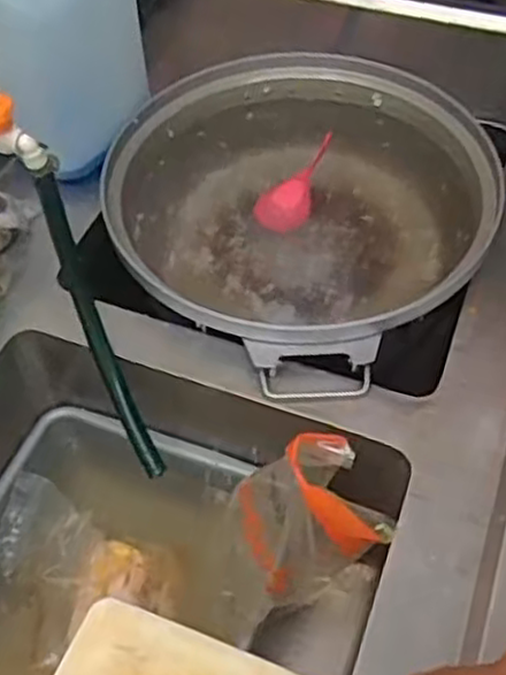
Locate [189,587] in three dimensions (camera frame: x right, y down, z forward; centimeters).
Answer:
(-7.6, 30.0, 95.1)

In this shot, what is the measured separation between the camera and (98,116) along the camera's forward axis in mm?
922

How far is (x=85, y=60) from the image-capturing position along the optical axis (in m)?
0.86

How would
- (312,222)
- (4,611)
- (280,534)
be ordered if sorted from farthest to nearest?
(312,222)
(4,611)
(280,534)

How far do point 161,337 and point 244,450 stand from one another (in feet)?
0.59

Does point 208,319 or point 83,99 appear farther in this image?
point 83,99

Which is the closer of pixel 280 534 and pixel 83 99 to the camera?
pixel 280 534

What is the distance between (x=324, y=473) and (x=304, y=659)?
30.7cm

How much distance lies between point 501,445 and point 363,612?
316 mm

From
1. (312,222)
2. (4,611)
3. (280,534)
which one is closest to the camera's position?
(280,534)

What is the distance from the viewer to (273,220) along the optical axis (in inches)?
37.78

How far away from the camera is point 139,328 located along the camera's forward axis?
2.794 ft

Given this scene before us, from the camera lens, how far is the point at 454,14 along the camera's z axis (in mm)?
1169

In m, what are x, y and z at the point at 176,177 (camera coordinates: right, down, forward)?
(-0.100, -0.212, 1.013)

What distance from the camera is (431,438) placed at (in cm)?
76.7

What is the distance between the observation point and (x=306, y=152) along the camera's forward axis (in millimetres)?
1075

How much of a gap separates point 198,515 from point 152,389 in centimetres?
21.3

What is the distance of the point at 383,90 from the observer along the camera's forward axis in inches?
40.08

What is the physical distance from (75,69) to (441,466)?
579mm

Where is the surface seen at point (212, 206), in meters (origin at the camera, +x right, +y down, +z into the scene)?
(-0.054, -0.175, 1.020)

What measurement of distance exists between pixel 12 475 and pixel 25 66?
46.3 centimetres

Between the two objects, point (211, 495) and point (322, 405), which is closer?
point (322, 405)

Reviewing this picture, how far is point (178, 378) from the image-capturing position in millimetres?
813
